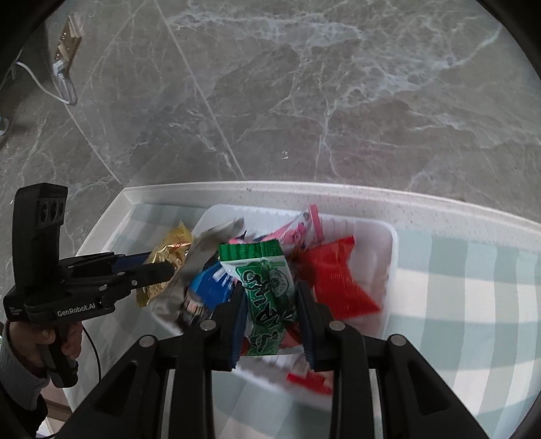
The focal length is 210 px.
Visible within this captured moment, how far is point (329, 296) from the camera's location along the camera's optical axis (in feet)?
0.49

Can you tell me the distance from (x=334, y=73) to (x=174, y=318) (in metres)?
0.30

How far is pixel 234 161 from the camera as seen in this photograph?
25.7 centimetres

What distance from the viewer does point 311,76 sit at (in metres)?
0.13

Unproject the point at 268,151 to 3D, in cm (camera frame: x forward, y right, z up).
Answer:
(22.3, -0.3, 9.5)

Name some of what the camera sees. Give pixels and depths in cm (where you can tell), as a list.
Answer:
- wall socket [65,41]
- green snack packet [267,286]: 11.3 cm

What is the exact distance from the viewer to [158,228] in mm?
383

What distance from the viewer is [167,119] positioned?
229mm

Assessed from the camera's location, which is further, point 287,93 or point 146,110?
point 146,110

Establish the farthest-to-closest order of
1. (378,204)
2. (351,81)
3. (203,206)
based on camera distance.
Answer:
(203,206), (378,204), (351,81)

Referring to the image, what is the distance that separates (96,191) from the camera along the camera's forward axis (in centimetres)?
41.4

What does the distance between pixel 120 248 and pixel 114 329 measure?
21.0cm

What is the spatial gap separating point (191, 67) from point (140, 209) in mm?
410

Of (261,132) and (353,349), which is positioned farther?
(261,132)

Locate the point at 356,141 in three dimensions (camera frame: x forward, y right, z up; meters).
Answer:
(0.169, 0.080, 0.088)

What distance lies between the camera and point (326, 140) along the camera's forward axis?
0.599 feet

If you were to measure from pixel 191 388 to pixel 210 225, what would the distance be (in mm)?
275

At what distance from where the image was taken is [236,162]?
258 millimetres
